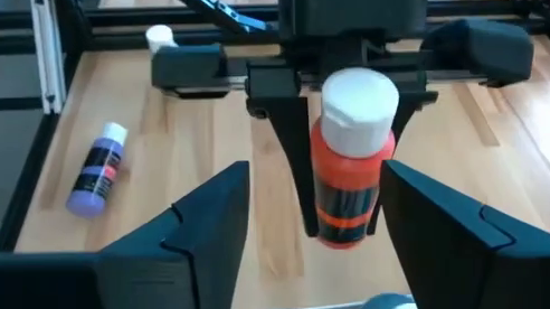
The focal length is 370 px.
Question: If the two objects were actually the same size, which would look smaller in the image, the orange paint bottle @ (351, 132) or the purple bottle @ (85, 202)?
Answer: the purple bottle

Question: If the purple bottle @ (85, 202) tows the orange paint bottle @ (351, 132) behind it, which way is the pair heading in the image, left or right?
Answer: left

Question: Should an alarm that triggers when the purple bottle @ (85, 202) is right of the gripper in the camera view stay silent?
Answer: yes

